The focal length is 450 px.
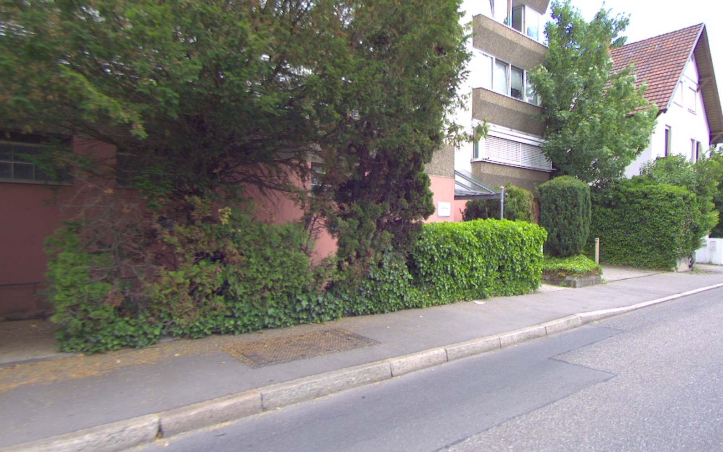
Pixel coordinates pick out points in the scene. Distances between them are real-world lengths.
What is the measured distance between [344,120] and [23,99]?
112 inches

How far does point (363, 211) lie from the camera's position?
6.96m

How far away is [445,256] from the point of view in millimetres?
8379

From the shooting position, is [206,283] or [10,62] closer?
[10,62]

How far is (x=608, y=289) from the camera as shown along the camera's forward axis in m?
10.9

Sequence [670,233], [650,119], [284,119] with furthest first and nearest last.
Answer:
1. [650,119]
2. [670,233]
3. [284,119]

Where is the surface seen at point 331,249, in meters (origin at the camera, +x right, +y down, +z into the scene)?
(-0.42, 0.33, 6.58)

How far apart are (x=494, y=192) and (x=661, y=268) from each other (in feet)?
25.0

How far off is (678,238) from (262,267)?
16.3 metres

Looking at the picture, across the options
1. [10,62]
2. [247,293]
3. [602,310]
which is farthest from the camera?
[602,310]

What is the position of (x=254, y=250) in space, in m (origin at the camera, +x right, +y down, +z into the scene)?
(-1.36, 0.30, 5.82)

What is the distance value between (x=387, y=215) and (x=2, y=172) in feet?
19.1

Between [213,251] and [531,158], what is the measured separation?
16062mm

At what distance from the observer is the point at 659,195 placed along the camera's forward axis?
1660 cm

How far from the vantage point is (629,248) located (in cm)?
1729

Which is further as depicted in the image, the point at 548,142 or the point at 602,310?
the point at 548,142

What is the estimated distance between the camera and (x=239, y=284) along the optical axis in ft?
18.9

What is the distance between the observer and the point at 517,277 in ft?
32.1

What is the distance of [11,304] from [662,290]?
13.2 m

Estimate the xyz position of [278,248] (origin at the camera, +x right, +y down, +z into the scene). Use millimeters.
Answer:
(-1080, 277, 5959)

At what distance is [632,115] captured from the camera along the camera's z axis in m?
19.6

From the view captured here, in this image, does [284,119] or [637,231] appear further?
[637,231]

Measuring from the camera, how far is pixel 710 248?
805 inches
